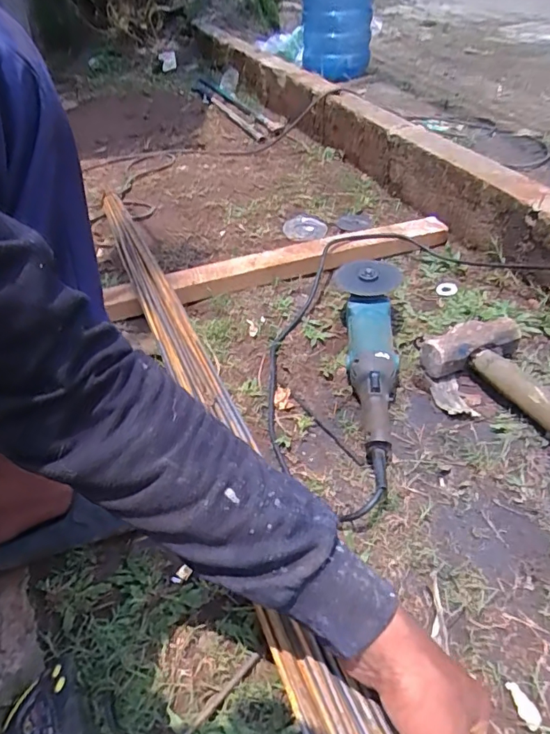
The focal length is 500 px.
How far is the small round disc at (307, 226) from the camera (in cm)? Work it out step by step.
Edge pixels: (282, 228), (328, 228)
Physical size ≈ 9.5 cm
Size in the image = 328 − 282 = 46 px
Distance from the camera = focal length × physical size ÷ size in the image = 500 × 9.5 ÷ 46 = 103.3 cm
